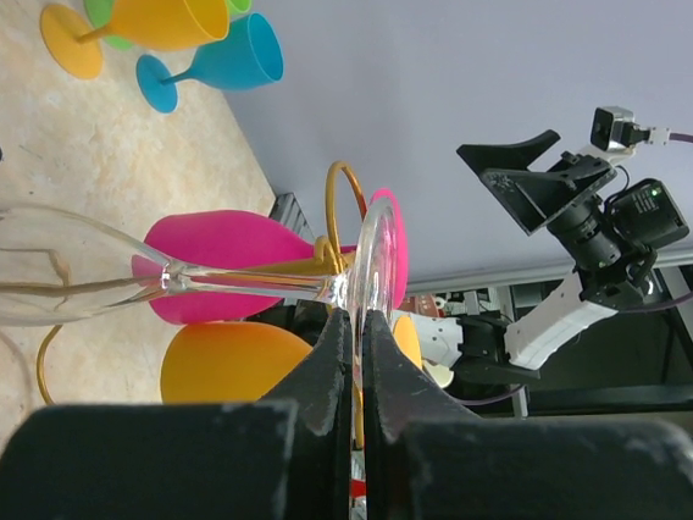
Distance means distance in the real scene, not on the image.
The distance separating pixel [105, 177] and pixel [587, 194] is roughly 50.7 centimetres.
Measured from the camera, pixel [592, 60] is 70.8 centimetres away.
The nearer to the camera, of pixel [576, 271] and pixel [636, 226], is pixel [636, 226].
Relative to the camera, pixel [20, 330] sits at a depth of 41.4 centimetres.
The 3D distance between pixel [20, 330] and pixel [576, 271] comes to 61.5 centimetres.
